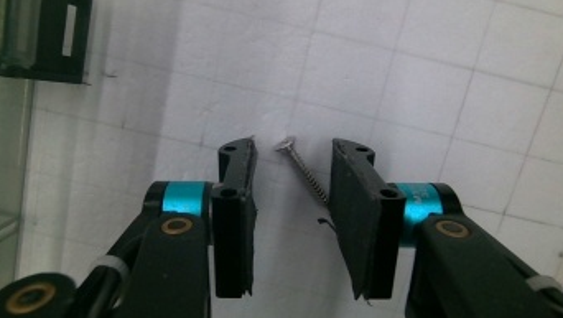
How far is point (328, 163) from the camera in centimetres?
10.9

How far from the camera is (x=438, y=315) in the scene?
0.220 ft

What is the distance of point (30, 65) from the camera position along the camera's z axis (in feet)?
0.254

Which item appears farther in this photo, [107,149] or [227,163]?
[107,149]

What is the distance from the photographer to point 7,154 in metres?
0.099

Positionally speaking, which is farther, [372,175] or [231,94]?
[231,94]

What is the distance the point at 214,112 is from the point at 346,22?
0.046 meters

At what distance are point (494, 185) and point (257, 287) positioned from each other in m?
0.081

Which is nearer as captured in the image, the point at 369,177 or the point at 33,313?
the point at 33,313

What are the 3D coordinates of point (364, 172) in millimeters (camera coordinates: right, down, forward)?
(18, 3, 79)

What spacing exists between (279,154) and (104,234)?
0.061m

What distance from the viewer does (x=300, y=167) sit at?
0.108m

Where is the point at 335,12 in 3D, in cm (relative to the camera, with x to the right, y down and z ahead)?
(1.5, -4.1, 10.0)

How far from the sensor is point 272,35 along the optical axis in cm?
10.1

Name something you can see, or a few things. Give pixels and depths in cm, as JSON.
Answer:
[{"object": "small silver screw", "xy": [302, 170], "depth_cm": 10.8}]

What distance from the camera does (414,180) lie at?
112 millimetres

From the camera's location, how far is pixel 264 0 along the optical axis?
9.9 centimetres

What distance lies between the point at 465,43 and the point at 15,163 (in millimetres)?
135
